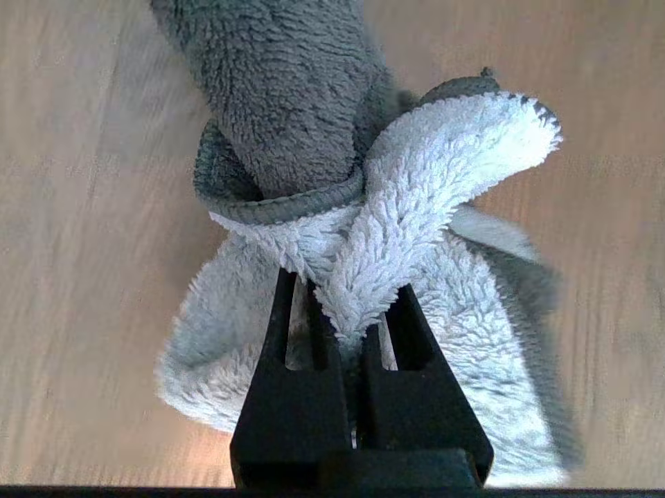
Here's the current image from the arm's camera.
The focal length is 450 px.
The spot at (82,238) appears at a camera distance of 8 inches.
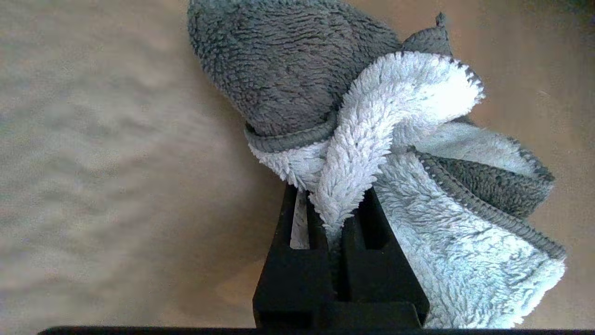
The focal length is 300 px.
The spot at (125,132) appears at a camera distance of 5 inches.
